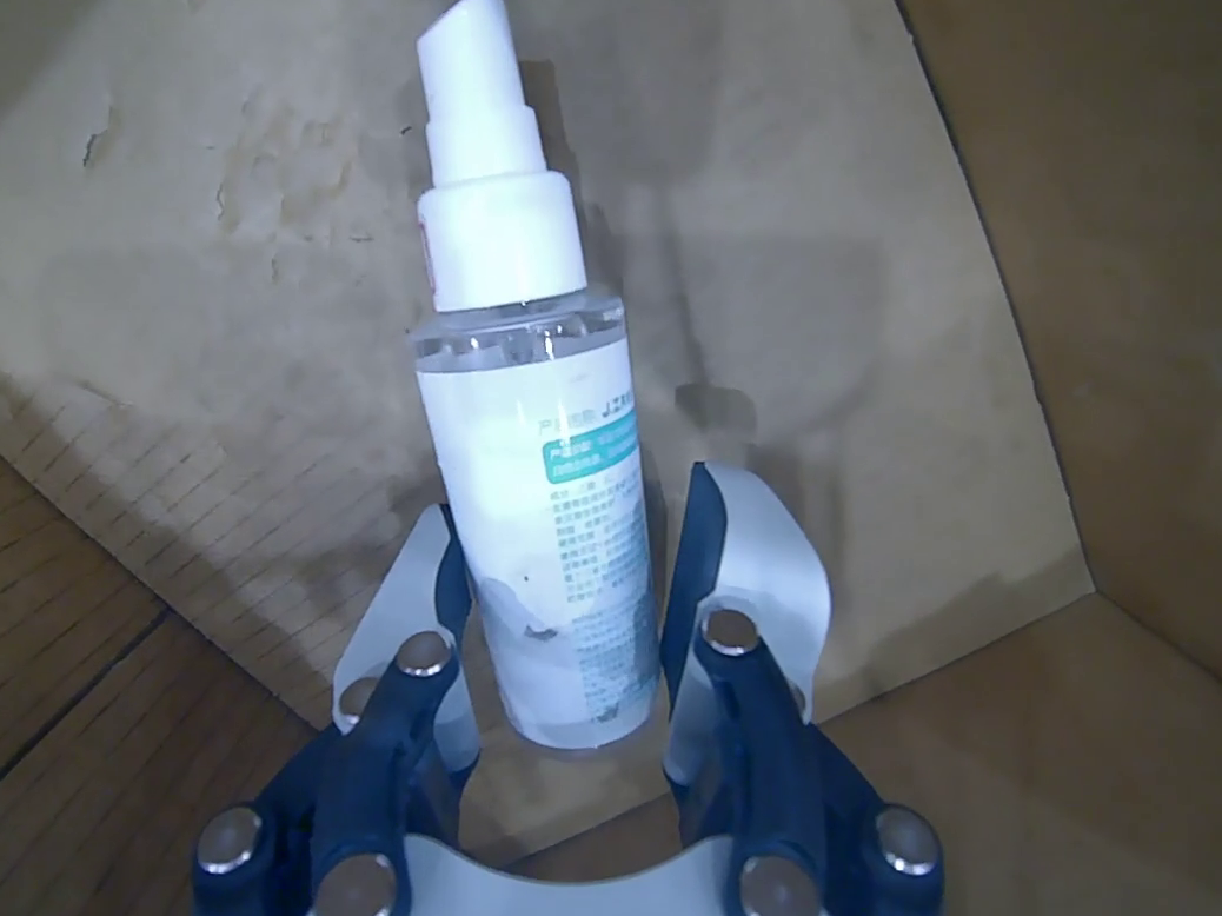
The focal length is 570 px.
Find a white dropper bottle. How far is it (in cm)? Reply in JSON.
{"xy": [525, 382], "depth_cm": 8.1}
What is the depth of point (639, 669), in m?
0.111
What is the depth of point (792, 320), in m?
0.123
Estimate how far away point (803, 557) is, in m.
0.093
